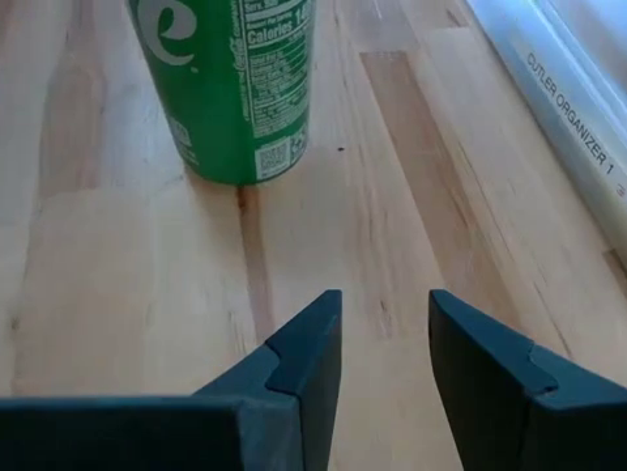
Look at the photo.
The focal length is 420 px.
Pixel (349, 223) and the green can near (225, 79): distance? Roughly 8.8 centimeters.
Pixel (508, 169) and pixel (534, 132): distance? Roughly 3.6 centimeters.
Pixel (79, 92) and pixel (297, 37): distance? Roughly 15.1 centimeters.
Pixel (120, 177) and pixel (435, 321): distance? Roughly 17.4 centimeters.
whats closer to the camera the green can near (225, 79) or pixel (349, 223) The green can near (225, 79) is in front.
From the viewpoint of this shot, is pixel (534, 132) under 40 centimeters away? yes
